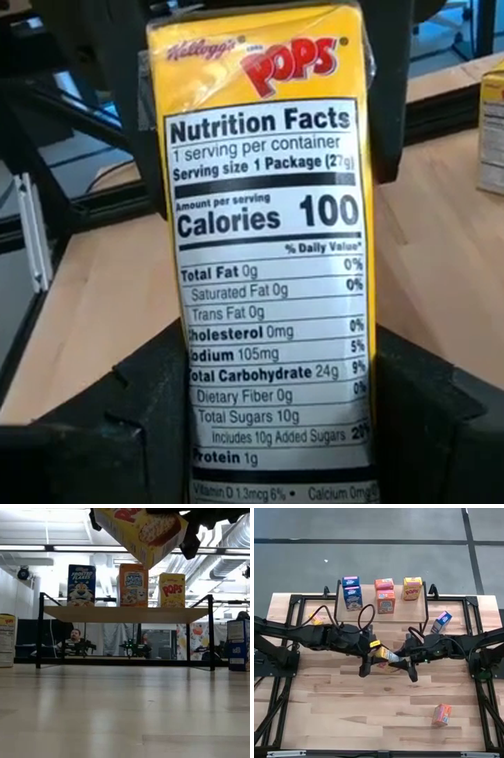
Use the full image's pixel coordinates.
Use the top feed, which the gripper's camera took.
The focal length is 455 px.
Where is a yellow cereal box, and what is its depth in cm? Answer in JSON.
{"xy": [263, 240], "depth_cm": 8.1}
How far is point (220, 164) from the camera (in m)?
0.082
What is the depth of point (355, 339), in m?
0.080
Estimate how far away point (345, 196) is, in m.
0.081
